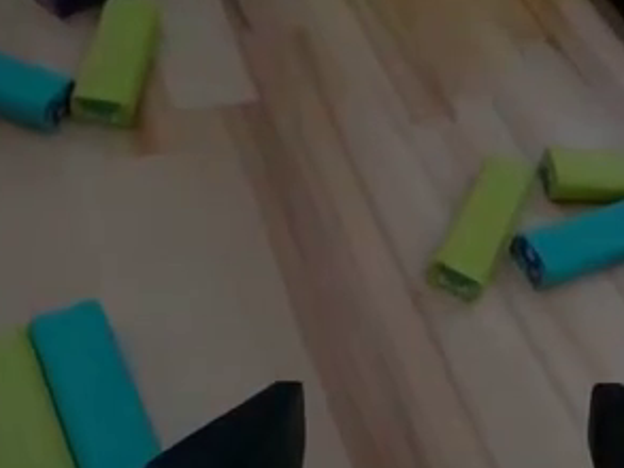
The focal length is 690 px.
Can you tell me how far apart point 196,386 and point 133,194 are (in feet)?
0.30

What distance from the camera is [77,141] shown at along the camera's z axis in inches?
12.31

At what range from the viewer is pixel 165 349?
0.835 ft

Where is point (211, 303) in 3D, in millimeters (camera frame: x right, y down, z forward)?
(-38, 27, 269)

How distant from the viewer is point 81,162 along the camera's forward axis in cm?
30.5

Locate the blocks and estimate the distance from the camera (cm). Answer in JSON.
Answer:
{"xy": [15, 437], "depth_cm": 21.5}

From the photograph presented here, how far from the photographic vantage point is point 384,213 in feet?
1.01

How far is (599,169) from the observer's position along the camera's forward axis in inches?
12.83

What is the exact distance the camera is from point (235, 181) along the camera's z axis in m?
0.31

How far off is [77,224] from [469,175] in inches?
6.93

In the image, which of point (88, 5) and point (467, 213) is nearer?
point (467, 213)

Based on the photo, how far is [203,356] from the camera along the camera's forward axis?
0.26m

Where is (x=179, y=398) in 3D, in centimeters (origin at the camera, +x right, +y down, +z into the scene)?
(-4.6, 5.8, 24.3)

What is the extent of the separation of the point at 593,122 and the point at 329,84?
0.475 ft

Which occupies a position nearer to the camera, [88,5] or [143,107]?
[143,107]

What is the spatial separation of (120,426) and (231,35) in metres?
0.22

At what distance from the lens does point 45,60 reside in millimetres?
342

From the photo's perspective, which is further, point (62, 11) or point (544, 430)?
point (62, 11)
